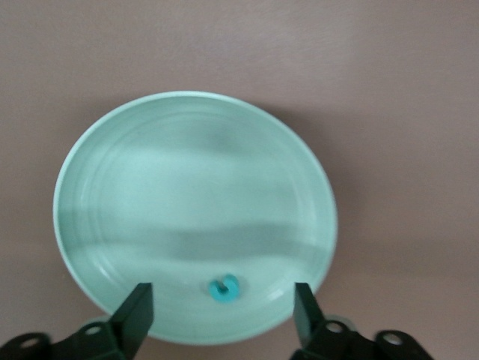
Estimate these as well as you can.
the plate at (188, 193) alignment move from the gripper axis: Left by 2.9 centimetres and up by 5.0 centimetres.
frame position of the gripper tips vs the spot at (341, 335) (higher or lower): Higher.
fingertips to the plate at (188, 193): 8.1 centimetres.
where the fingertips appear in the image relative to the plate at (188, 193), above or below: Below.
